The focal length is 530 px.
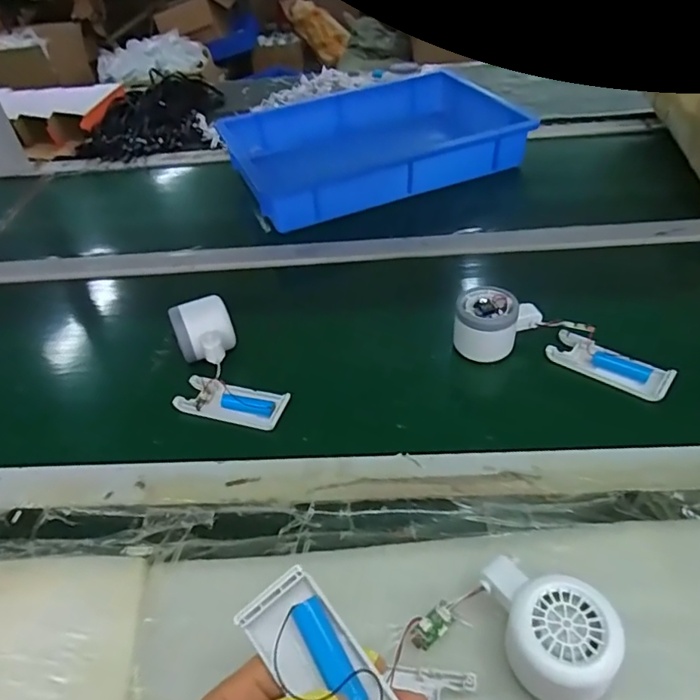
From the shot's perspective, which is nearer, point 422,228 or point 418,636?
point 418,636

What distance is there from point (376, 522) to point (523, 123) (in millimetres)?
636

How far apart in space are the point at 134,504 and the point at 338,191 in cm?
48.9

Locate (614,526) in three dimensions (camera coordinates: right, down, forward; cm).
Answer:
(18.5, 12.3, 37.3)

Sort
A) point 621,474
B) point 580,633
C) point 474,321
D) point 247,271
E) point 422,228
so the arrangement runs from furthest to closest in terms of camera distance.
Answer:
point 422,228, point 247,271, point 474,321, point 621,474, point 580,633

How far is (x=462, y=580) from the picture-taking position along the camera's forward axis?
1.173 feet

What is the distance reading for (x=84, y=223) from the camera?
100.8cm

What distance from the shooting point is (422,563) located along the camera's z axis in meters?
0.371

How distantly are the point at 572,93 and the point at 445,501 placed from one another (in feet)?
3.063

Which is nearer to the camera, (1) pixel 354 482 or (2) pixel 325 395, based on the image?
(1) pixel 354 482

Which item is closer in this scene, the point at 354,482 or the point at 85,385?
the point at 354,482

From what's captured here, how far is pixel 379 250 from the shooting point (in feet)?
2.268

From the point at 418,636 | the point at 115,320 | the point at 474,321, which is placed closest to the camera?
the point at 418,636

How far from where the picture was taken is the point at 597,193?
791 millimetres

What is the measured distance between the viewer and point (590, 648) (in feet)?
0.911

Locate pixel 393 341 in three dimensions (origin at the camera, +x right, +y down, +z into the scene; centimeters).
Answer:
(4.7, -0.9, 58.2)

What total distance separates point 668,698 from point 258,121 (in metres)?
0.890

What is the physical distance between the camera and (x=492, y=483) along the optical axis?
417 mm

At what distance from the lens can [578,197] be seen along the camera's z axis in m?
0.797

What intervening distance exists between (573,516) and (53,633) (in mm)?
362

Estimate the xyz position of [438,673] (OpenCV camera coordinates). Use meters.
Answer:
(0.053, 0.193, 0.318)

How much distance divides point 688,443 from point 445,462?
0.647ft

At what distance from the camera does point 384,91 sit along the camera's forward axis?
0.945 metres
